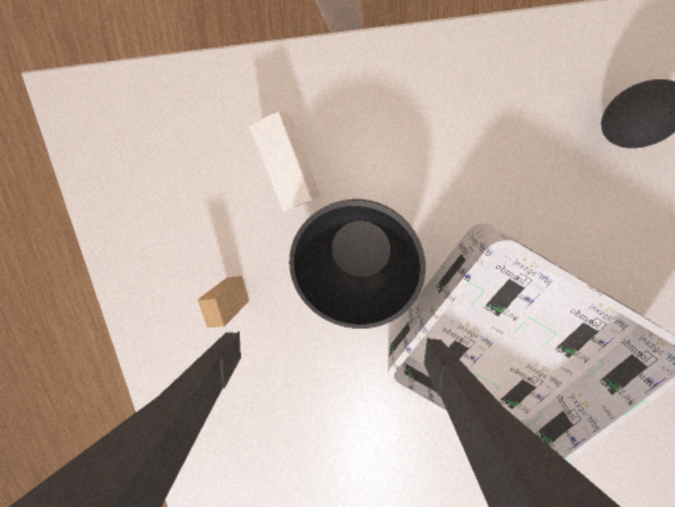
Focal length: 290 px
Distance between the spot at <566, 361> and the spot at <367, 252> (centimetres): 20.4 centimetres
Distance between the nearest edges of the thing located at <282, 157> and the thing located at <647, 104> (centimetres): 20.3 centimetres
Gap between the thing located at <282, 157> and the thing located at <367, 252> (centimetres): 1.1 centimetres
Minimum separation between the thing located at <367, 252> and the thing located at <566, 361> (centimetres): 1.7 centimetres
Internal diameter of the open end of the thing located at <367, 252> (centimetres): 9.5 centimetres
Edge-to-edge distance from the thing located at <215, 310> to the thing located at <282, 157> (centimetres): 9.3 centimetres
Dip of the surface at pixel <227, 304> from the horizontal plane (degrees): 90°
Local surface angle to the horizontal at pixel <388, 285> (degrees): 56°
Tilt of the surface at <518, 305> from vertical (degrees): 90°
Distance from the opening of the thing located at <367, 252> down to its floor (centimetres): 4.8 centimetres
